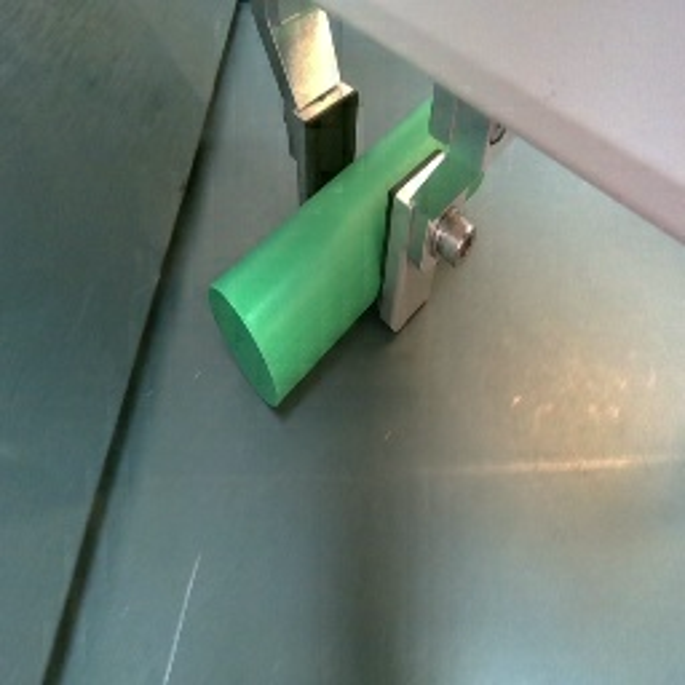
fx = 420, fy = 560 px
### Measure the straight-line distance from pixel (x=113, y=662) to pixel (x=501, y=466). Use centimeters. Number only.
10.8

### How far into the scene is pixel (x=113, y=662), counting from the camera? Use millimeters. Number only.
101

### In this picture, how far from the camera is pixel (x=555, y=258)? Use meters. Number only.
0.155

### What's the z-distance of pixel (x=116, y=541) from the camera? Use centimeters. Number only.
11.4

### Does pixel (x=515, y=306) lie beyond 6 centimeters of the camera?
Yes

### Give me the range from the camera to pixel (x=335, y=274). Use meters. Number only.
0.129

